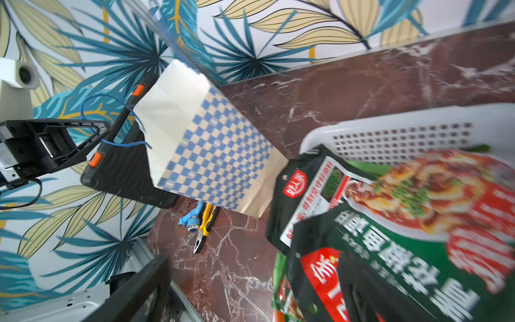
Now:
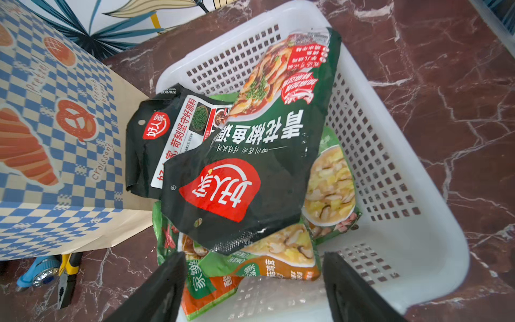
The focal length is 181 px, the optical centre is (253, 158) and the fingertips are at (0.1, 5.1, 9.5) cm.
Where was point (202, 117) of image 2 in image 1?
[334, 183]
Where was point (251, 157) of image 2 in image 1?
[382, 282]
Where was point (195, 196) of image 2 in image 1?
[313, 273]
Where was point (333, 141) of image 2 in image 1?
out of view
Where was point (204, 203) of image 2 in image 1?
[322, 292]
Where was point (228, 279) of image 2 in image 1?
out of view
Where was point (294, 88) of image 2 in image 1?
[471, 252]
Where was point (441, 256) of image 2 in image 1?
out of view
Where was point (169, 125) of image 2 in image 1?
[305, 188]
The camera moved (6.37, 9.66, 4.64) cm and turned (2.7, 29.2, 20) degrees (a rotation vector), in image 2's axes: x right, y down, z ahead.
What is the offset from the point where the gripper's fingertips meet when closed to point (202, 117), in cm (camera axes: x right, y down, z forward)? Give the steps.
In image 1: (334, 183)
Lens distortion: small, but non-square pixels can throw off triangulation
Depth by eye ≈ 29.8 cm
Right of the camera ≈ -8.3 cm
Down from the camera ≈ -6.3 cm
From the fingertips = (right, down, depth) − fingertips = (-8.3, -6.3, 29.8) − (0.1, 5.1, 9.5) = (-8.4, -11.4, 20.3) cm
Would closing now pinch that exact spot? no
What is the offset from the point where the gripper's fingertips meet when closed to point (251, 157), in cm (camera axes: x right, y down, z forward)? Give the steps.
In image 1: (382, 282)
Lens distortion: small, but non-square pixels can throw off triangulation
Depth by eye ≈ 18.0 cm
Right of the camera = (x − centre x) × depth ÷ focal length = (251 − 253) × 18.0 ÷ 181 = -0.2 cm
Down from the camera = (y − centre y) × depth ÷ focal length = (157 − 158) × 18.0 ÷ 181 = -0.1 cm
From the fingertips = (right, down, depth) − fingertips = (-0.2, -0.1, 18.0) − (0.1, 5.1, 9.5) = (-0.3, -5.2, 8.5) cm
Would closing now pinch that exact spot? no
